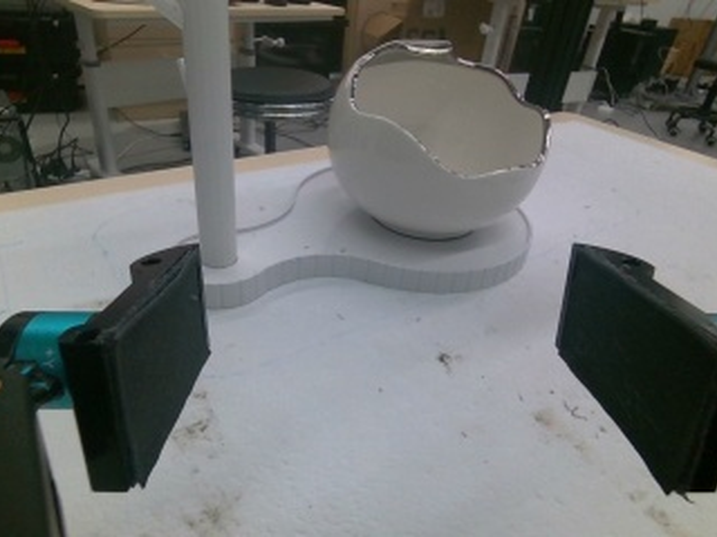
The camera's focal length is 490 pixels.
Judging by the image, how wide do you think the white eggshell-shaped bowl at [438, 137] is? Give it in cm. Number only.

12.4

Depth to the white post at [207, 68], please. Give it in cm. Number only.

21.3

